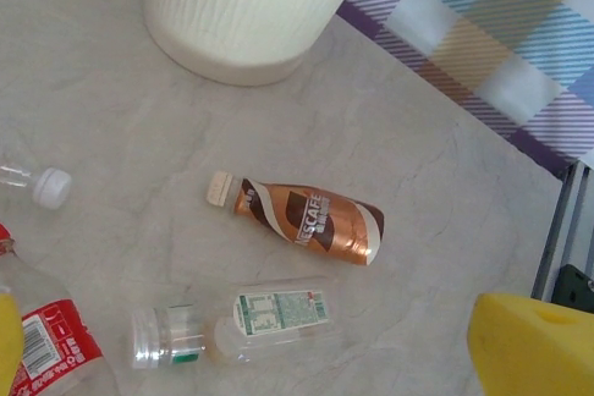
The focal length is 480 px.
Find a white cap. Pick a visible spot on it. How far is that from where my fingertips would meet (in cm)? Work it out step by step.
Where the fingertips would meet: at (245, 319), depth ≈ 9.3 cm
White cap: at (54, 185), depth ≈ 38.1 cm
Ahead = object depth − fingertip depth = 38.1 − 9.3 = 28.8 cm
Right of the fingertips ≈ -14.9 cm
Down from the fingertips ≈ 0.2 cm
Straight-line distance = √(ahead² + right² + down²) = √(28.8² + (-14.9)² + 0.2²) = 32.4 cm
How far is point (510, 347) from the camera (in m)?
0.081
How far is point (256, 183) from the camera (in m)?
0.451
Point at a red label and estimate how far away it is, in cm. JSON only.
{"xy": [59, 344], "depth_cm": 29.9}
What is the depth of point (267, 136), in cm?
54.1
